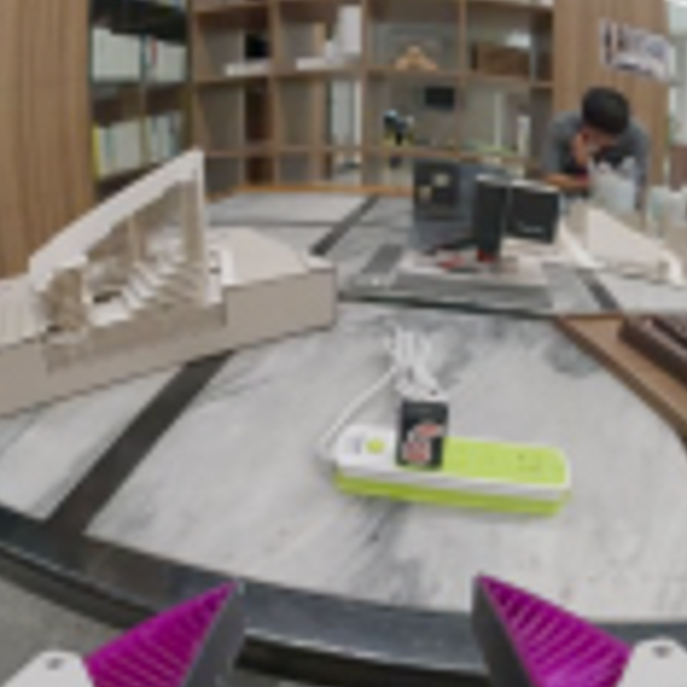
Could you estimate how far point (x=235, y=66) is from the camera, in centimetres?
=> 277.7 centimeters
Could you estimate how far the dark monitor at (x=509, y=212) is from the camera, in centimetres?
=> 86.2 centimeters
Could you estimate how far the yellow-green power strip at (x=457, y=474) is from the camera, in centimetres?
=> 38.5 centimeters
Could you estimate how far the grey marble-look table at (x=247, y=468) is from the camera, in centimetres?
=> 43.6 centimeters
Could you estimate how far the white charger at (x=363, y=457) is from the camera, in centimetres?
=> 40.7 centimeters
